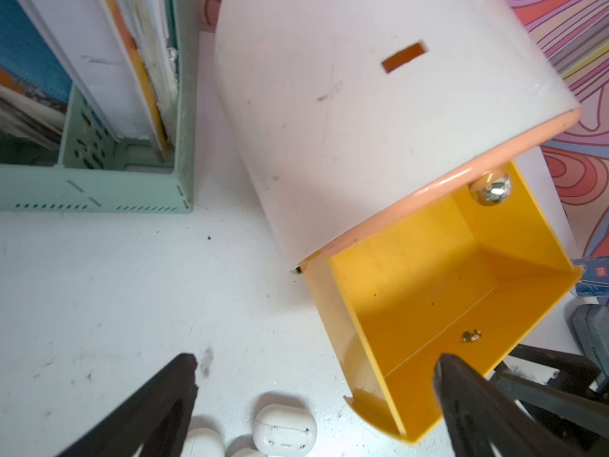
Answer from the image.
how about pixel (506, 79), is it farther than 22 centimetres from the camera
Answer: no
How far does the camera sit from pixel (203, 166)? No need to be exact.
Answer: ~33 centimetres
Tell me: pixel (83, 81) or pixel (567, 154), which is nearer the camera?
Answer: pixel (83, 81)
